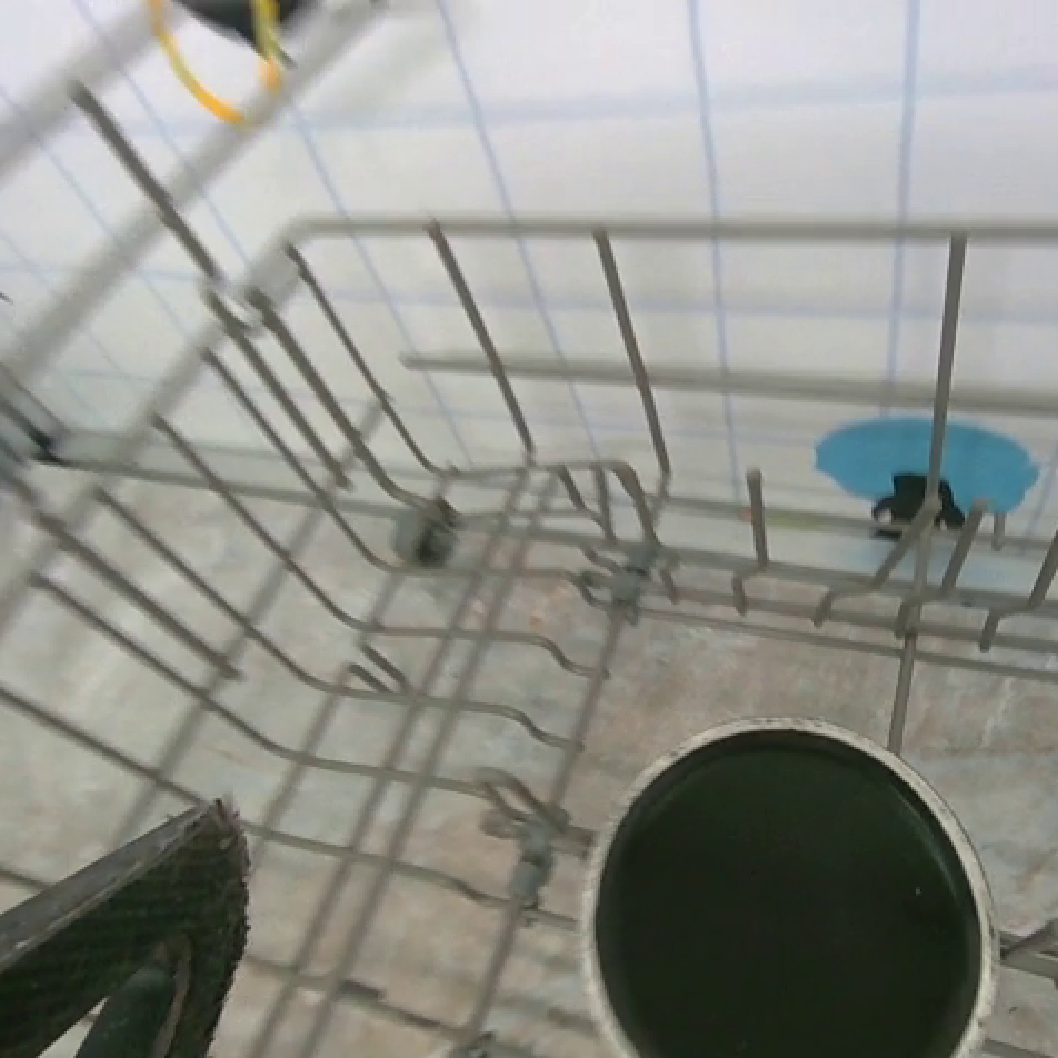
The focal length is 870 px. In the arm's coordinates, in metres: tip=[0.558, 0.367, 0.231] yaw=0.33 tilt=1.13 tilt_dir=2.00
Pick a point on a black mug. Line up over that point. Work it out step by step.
Black mug: at (785, 910)
Spot straight below the gripper: (752, 1004)
Gap right in the picture ≈ 0.009 m
Gap up in the picture ≈ 0.016 m
Picture right, in the arm's axes = (cos(yaw), sin(yaw)) = (cos(0.33), sin(0.33)) = (0.946, 0.324)
Picture up, in the arm's axes = (-sin(yaw), cos(yaw)) = (-0.324, 0.946)
Move = gap right · picture right + gap up · picture up = 0.009 · (0.946, 0.324) + 0.016 · (-0.324, 0.946) = (0.003, 0.018) m
New position = tip + move = (0.558, 0.367) + (0.003, 0.018) = (0.561, 0.385) m
Distance to move = √(0.003² + 0.018²) = 0.018 m
Lined up already (within 0.02 m)? 0.018 < 0.02, so yes
